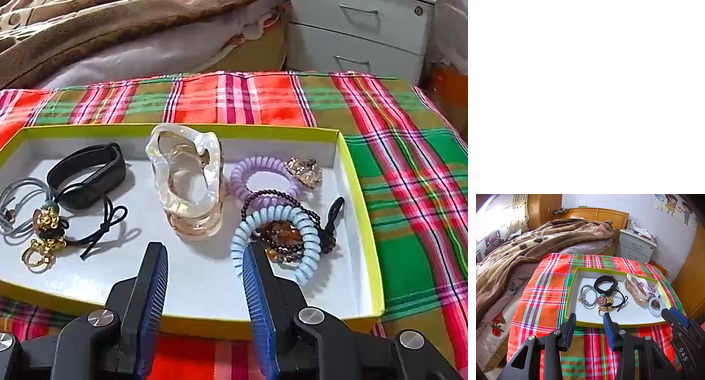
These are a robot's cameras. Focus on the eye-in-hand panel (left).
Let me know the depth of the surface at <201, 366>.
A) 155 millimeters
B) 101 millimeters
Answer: A)
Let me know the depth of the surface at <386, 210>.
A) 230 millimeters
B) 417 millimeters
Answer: A)
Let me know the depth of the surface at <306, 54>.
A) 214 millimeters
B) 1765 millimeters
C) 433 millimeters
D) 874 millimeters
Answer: D)
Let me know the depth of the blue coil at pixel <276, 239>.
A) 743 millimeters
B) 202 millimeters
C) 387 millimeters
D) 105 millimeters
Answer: B)
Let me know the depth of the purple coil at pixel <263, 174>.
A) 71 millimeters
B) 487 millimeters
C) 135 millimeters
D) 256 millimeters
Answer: D)
